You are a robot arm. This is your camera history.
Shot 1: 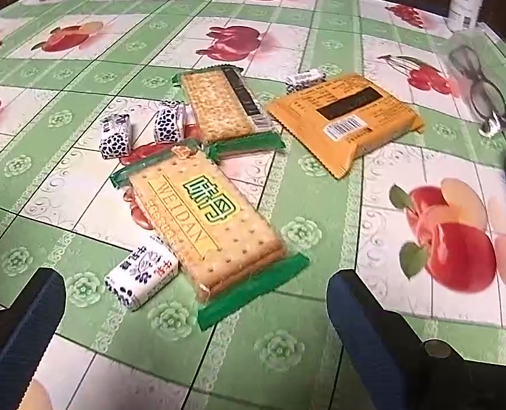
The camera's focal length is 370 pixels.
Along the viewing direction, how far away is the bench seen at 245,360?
15.9cm
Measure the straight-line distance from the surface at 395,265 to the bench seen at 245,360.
9.5cm
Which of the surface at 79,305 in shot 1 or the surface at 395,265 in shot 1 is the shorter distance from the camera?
The surface at 79,305 in shot 1
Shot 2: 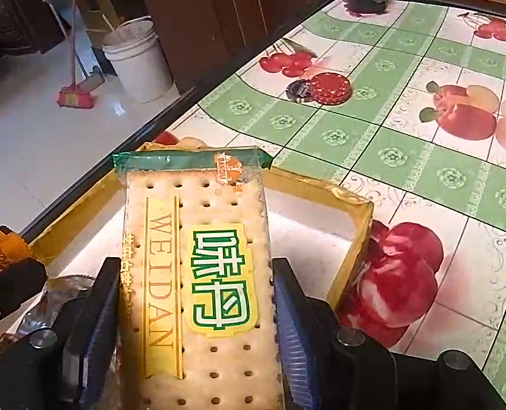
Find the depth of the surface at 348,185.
26.3cm
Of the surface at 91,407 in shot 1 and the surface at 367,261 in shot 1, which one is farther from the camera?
The surface at 367,261 in shot 1
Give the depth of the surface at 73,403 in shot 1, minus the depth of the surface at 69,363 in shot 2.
6.8cm
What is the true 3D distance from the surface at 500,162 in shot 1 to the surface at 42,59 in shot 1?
46.0cm
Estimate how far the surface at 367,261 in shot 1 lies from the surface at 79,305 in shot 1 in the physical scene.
15.1cm
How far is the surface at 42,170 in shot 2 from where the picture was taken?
166.5cm
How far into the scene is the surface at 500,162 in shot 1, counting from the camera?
25.7cm
